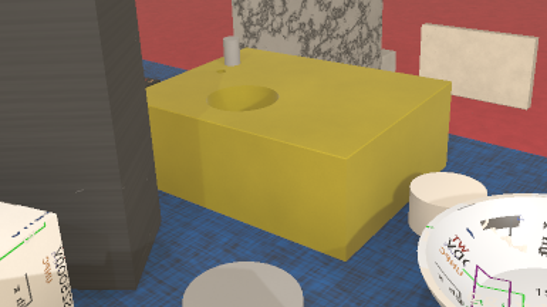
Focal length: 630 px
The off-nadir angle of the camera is 64°.
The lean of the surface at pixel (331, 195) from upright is 0°.
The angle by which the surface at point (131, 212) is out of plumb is 1°.
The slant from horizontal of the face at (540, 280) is 0°.
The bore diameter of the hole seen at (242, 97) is 4.2 cm.
